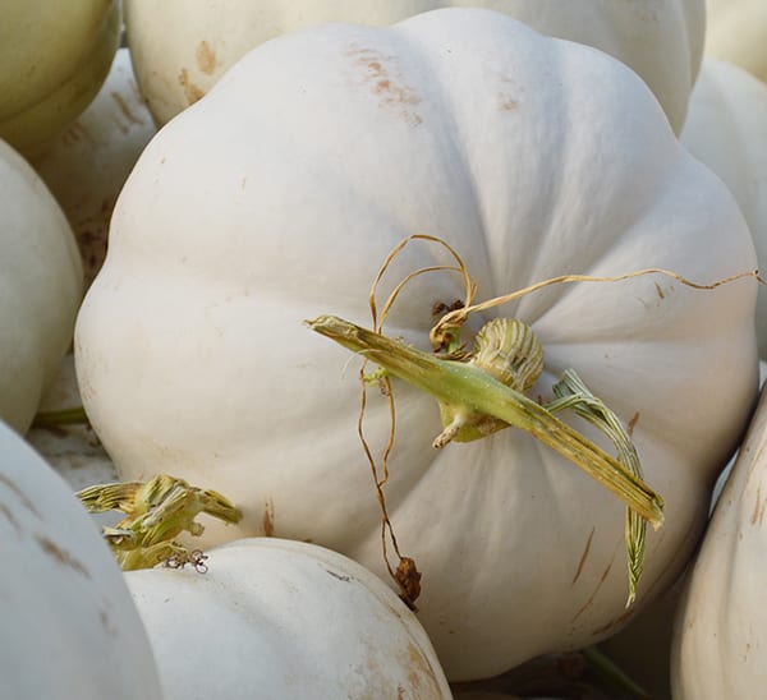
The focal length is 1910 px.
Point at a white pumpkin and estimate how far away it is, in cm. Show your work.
Position in the image: (321, 244)
Opposite edges: (127, 183), (735, 443)
Apparent size = sqrt((735 - 127)**2 + (443 - 183)**2) = 661 px
True size ~ 25.4 cm
Depth = focal length * true size / apparent size = 1910 * 25.4 / 661 = 73.4 cm
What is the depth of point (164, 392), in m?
0.74
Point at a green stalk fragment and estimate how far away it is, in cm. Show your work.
Position in the image: (491, 405)
Opposite edges: (322, 316), (662, 502)
Apparent size = sqrt((662 - 322)**2 + (502 - 316)**2) = 388 px
True size ~ 13.3 cm
Depth = focal length * true size / apparent size = 1910 * 13.3 / 388 = 65.5 cm
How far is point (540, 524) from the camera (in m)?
0.71
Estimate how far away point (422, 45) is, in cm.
78.1
